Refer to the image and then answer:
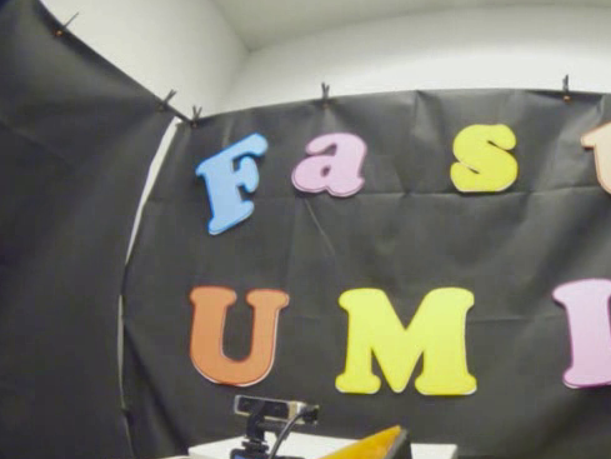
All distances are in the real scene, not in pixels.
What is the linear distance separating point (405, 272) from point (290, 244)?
13.86 inches

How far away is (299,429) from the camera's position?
0.94 meters

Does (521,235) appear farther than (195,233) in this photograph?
No

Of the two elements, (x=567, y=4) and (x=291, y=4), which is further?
(x=291, y=4)

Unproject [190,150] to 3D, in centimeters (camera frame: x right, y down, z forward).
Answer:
(-41.8, -29.6, 131.8)

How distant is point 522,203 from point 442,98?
50.3cm

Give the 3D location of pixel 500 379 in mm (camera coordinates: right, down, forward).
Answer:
(423, 394, 777)

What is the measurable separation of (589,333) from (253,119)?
126.9cm

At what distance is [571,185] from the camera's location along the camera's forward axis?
0.89 metres

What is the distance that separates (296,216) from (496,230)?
0.58 metres

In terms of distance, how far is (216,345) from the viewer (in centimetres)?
107.4

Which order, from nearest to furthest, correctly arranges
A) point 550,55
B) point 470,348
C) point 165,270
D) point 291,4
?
point 470,348 < point 165,270 < point 550,55 < point 291,4

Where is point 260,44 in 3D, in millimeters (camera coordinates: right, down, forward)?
(-476, -1433, 2586)

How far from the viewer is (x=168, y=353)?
3.523 feet

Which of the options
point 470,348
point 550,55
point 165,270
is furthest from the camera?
point 550,55

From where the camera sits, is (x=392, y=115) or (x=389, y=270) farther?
(x=392, y=115)

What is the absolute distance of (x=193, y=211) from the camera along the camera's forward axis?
1236 millimetres

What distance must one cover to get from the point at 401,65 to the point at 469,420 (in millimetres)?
1822

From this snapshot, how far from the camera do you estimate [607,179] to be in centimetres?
84.3

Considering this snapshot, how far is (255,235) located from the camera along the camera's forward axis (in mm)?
1200

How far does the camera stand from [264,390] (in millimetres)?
1008

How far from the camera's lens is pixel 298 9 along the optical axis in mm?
2260

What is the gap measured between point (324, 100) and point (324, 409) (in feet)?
3.57
